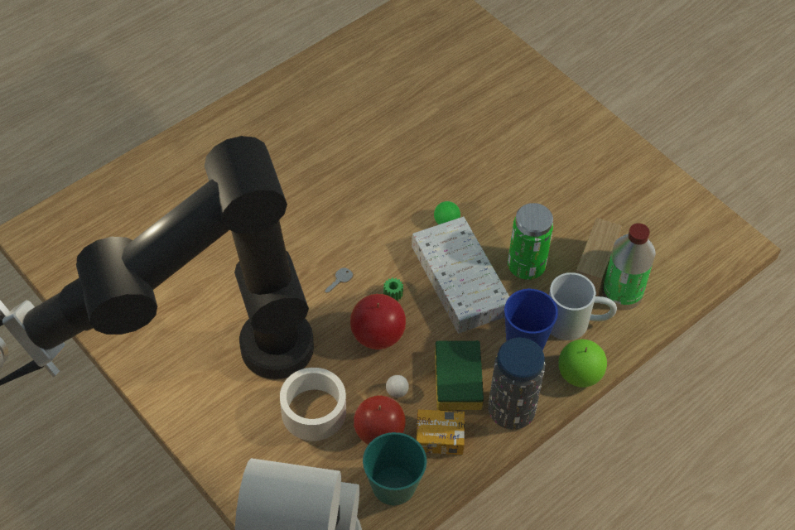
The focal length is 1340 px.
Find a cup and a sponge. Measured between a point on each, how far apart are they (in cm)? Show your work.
Cup: pixel (394, 467), depth ~ 190.6 cm
Sponge: pixel (459, 375), depth ~ 196.5 cm
Gap across the image ~ 15.8 cm
Depth gap = 196.5 - 190.6 = 5.9 cm
Distance = sqrt(gap across the image**2 + depth gap**2) = sqrt(15.8**2 + 5.9**2) = 16.9 cm
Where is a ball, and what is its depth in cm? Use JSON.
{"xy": [397, 386], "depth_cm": 195.2}
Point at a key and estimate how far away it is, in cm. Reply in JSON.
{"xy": [340, 278], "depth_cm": 209.6}
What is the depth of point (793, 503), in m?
2.788
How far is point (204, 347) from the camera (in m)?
2.022
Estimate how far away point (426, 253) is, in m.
2.085
